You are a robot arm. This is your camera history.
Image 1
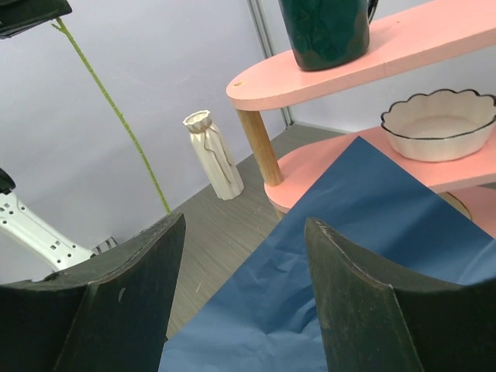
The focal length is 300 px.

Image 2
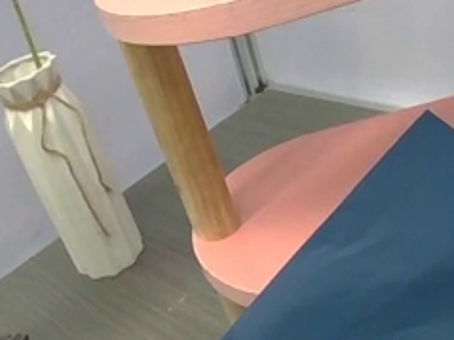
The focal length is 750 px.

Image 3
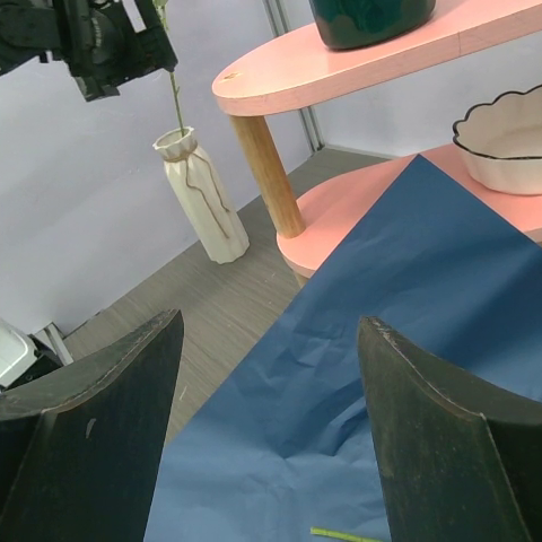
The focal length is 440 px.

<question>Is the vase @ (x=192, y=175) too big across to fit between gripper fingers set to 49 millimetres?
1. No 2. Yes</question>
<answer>2</answer>
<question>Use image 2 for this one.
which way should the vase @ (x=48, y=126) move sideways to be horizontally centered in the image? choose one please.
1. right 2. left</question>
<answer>1</answer>
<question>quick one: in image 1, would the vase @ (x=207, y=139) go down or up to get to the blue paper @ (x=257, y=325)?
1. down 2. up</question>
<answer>1</answer>
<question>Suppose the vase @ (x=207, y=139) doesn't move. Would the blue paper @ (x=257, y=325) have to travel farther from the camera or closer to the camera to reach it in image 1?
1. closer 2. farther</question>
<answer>2</answer>
